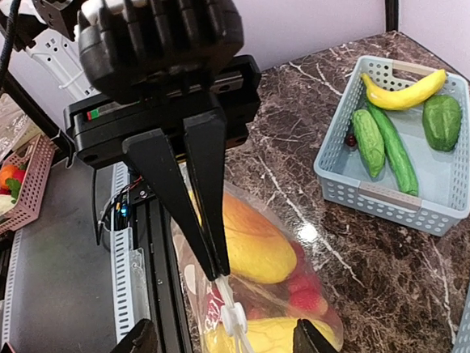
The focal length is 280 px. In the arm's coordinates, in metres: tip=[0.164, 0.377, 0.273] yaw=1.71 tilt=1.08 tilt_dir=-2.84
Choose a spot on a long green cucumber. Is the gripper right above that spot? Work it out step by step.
Long green cucumber: pixel (401, 164)
Going straight down, the gripper lands at: (272, 347)
Error right in the image ≈ 0.200 m
Error up in the image ≈ 0.222 m
Image right, in the arm's axes = (cos(yaw), sin(yaw)) = (cos(1.71), sin(1.71)) = (-0.139, 0.990)
Image up, in the arm's axes = (-sin(yaw), cos(yaw)) = (-0.990, -0.139)
Move = error right * image right + error up * image up = 0.200 * (-0.139, 0.990) + 0.222 * (-0.990, -0.139) = (-0.248, 0.167) m
Goal = tip + move = (0.164, 0.377) + (-0.248, 0.167) = (-0.084, 0.544) m
Length of the move = sqrt((-0.248)^2 + 0.167^2) = 0.299 m
Lined up (within 0.02 m)? 0.299 >= 0.02, so no
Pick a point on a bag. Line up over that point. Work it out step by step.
Bag: pixel (273, 261)
Going straight down, the gripper lands at: (272, 347)
Error right in the image ≈ 0.006 m
Error up in the image ≈ 0.068 m
Image right, in the arm's axes = (cos(yaw), sin(yaw)) = (cos(1.71), sin(1.71)) = (-0.139, 0.990)
Image up, in the arm's axes = (-sin(yaw), cos(yaw)) = (-0.990, -0.139)
Move = error right * image right + error up * image up = 0.006 * (-0.139, 0.990) + 0.068 * (-0.990, -0.139) = (-0.068, -0.004) m
Goal = tip + move = (0.164, 0.377) + (-0.068, -0.004) = (0.096, 0.373) m
Length of the move = sqrt((-0.068)^2 + (-0.004)^2) = 0.068 m
Already lined up (within 0.02 m)? 0.068 >= 0.02, so no
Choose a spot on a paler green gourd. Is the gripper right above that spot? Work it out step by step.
Paler green gourd: pixel (369, 138)
Going straight down, the gripper lands at: (272, 347)
Error right in the image ≈ 0.162 m
Error up in the image ≈ 0.273 m
Image right, in the arm's axes = (cos(yaw), sin(yaw)) = (cos(1.71), sin(1.71)) = (-0.139, 0.990)
Image up, in the arm's axes = (-sin(yaw), cos(yaw)) = (-0.990, -0.139)
Move = error right * image right + error up * image up = 0.162 * (-0.139, 0.990) + 0.273 * (-0.990, -0.139) = (-0.293, 0.122) m
Goal = tip + move = (0.164, 0.377) + (-0.293, 0.122) = (-0.129, 0.499) m
Length of the move = sqrt((-0.293)^2 + 0.122^2) = 0.317 m
Lined up (within 0.02 m)? 0.317 >= 0.02, so no
